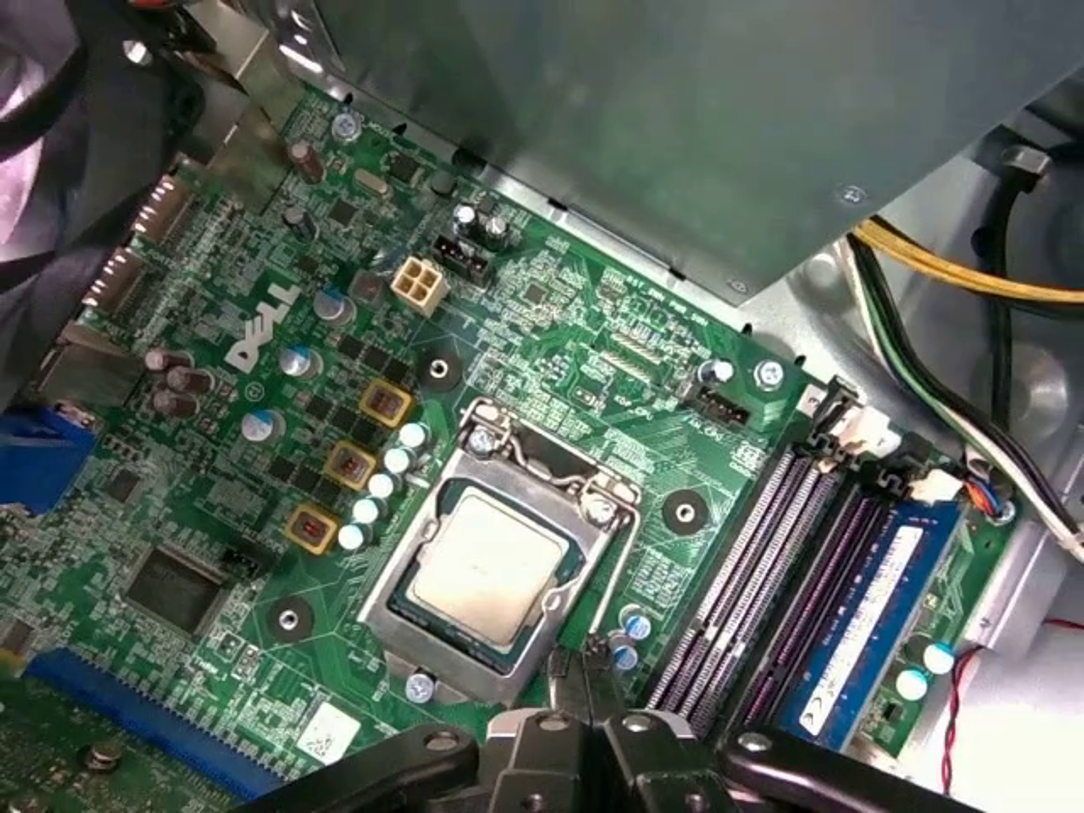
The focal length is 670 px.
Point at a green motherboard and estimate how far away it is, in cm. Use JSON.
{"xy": [563, 337], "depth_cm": 18.1}
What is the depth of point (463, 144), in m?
0.189
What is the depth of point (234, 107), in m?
0.151
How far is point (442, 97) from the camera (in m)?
0.168
